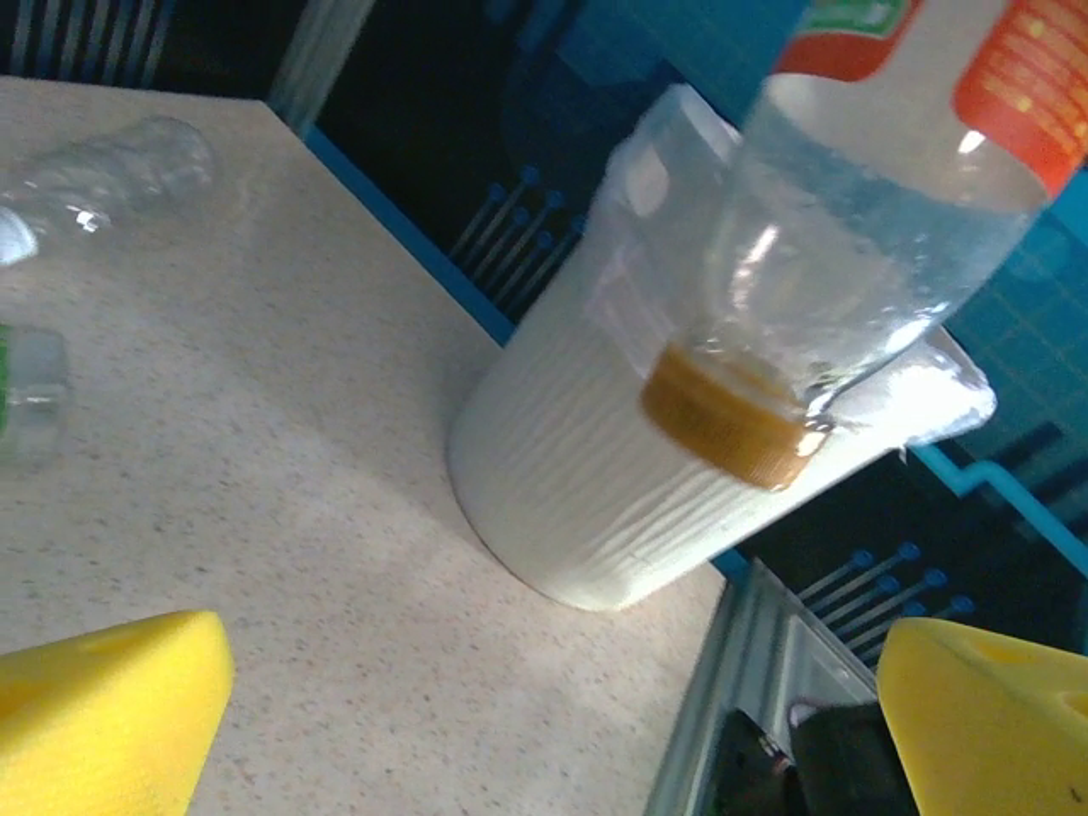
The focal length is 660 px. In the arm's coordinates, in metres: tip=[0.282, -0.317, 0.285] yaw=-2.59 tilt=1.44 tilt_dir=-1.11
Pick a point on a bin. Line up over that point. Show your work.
Bin: pixel (561, 493)
Going straight down, the gripper lands: below the image
Offset right in the image: about 0.134 m
Offset up in the image: about 0.263 m
Image right, in the arm's axes = (cos(yaw), sin(yaw)) = (cos(-2.59), sin(-2.59)) = (-0.852, -0.524)
Image up, in the arm's axes = (-sin(yaw), cos(yaw)) = (0.524, -0.852)
Move = offset right * image right + offset up * image up = 0.134 * (-0.852, -0.524) + 0.263 * (0.524, -0.852) = (0.024, -0.294) m
New position = tip + move = (0.282, -0.317) + (0.024, -0.294) = (0.306, -0.611) m
Length of the move = sqrt(0.024^2 + (-0.294)^2) = 0.295 m
Lined up already (within 0.02 m)? 0.295 >= 0.02, so no
